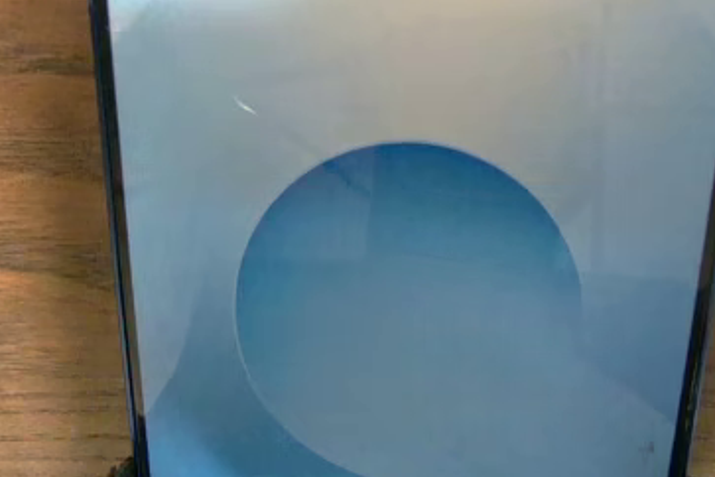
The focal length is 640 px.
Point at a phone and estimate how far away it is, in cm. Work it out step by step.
Pixel: (422, 115)
Endpoints: (119, 291), (712, 291)
Apparent span = 712 - 119 = 593 px
Real span: about 7.4 cm
Depth = focal length * real span / apparent span = 640 * 7.4 / 593 = 8.0 cm
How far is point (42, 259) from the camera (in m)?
0.089
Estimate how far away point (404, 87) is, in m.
0.072
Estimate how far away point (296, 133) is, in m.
0.074
